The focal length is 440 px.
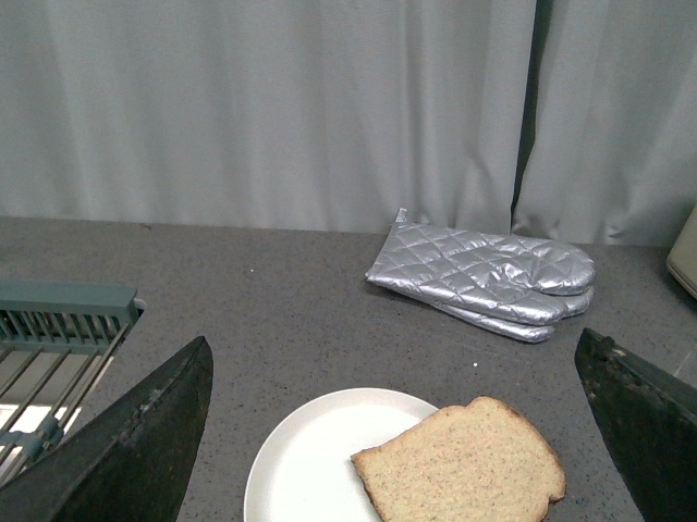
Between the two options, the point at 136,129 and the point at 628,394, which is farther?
the point at 136,129

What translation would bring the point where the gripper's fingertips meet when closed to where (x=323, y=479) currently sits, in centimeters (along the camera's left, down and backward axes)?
(2.9, 14.8, -23.8)

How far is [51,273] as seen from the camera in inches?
21.91

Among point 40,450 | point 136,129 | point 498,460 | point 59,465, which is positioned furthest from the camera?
point 136,129

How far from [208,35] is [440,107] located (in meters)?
0.297

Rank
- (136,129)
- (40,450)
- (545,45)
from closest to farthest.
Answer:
(40,450), (545,45), (136,129)

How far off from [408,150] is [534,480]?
42.4 cm

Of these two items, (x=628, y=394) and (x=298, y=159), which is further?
(x=298, y=159)

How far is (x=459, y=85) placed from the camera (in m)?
0.541

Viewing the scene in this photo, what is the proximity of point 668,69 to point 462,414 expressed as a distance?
495mm

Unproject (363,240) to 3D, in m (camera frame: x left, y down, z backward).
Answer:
(-0.022, -0.040, -0.638)

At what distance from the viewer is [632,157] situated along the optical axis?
1.920ft

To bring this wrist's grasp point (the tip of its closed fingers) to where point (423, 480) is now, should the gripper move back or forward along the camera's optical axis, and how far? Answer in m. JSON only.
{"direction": "forward", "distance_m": 0.217}

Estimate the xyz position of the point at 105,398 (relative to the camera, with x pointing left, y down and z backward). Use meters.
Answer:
(0.228, 0.123, -0.405)

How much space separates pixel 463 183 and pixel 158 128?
424mm

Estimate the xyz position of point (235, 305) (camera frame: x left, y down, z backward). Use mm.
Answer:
(132, 44, -511)

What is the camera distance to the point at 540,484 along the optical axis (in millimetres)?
306

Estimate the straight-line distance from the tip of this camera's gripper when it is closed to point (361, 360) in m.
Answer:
0.354

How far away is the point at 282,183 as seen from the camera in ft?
2.026

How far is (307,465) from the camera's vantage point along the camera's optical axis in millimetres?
347

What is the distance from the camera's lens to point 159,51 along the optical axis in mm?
525

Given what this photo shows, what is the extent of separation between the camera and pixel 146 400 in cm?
7.5

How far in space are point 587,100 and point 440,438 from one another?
444 millimetres

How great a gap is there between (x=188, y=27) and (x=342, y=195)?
28.0cm

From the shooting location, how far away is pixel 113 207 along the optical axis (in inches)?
25.60

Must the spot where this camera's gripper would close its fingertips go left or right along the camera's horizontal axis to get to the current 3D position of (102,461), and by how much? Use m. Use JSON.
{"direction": "left", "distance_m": 0.046}

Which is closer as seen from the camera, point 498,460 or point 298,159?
point 498,460
